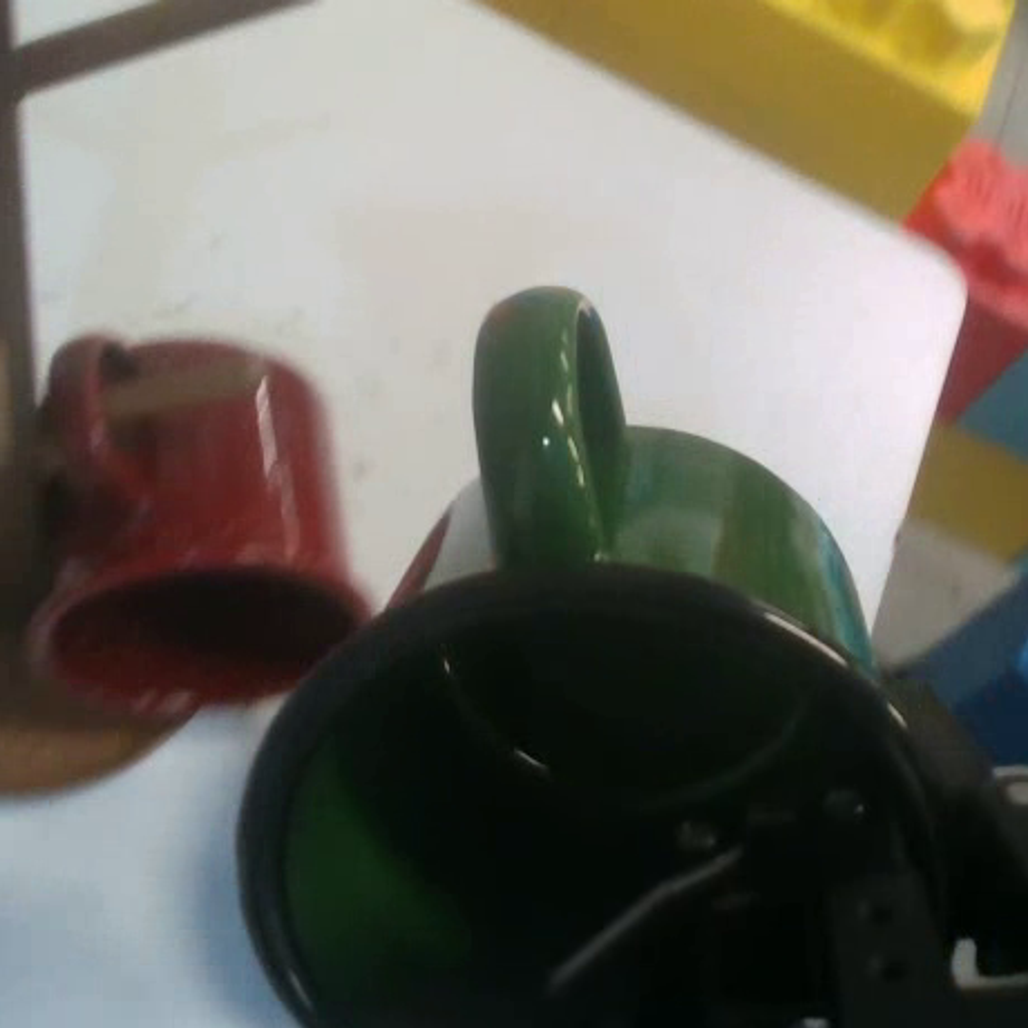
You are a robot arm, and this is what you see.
Along its longest axis, how long is the mug seen at x=204, y=591?
12.1 cm
What's the depth to the mug seen at x=204, y=591?
47.5 cm
